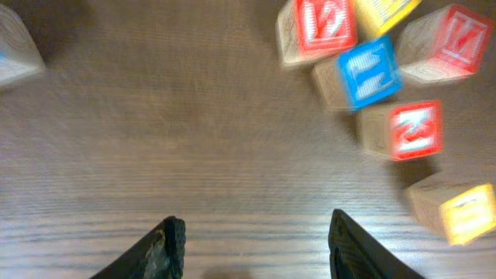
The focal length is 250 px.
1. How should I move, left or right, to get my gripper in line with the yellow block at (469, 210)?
right
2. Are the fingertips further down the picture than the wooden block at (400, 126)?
yes
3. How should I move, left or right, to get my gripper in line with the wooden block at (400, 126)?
right
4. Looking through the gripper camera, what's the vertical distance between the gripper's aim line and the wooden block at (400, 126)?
18 mm up
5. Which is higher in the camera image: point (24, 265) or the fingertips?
the fingertips
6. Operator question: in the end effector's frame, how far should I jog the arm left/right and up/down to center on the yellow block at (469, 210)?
135 mm right / 33 mm down
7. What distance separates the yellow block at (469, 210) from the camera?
roughly 152 mm
